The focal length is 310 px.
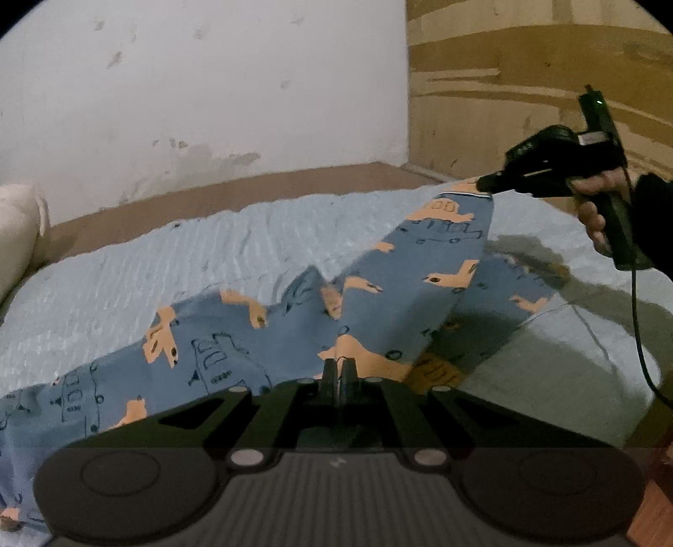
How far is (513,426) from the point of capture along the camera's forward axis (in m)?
0.067

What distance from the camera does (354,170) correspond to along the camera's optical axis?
1222 millimetres

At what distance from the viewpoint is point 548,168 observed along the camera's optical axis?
0.804ft

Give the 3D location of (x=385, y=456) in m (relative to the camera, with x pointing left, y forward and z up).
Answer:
(-0.009, 0.059, -0.035)

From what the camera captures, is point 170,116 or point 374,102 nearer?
point 170,116

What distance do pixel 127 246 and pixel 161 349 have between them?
0.396 m

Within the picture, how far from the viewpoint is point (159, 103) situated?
0.989 metres

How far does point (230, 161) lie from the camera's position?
1235 millimetres

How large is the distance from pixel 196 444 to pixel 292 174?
4.164 ft

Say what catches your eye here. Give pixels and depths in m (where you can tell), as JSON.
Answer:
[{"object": "wooden panel", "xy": [526, 84], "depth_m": 0.661}, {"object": "white wall", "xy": [210, 84], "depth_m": 1.031}, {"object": "light blue bedspread", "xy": [168, 274], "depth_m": 0.390}, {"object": "cable", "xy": [637, 337]}]

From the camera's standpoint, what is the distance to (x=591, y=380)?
18.5 centimetres

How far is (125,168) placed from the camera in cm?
107.4

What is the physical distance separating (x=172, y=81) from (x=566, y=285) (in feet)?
4.825

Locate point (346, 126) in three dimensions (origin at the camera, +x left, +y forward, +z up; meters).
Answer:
(-0.033, 1.311, 0.757)

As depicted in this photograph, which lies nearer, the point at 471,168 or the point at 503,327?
the point at 503,327

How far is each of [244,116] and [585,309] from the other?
135.6 cm

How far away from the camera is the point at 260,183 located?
111.2 centimetres

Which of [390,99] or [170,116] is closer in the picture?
[170,116]
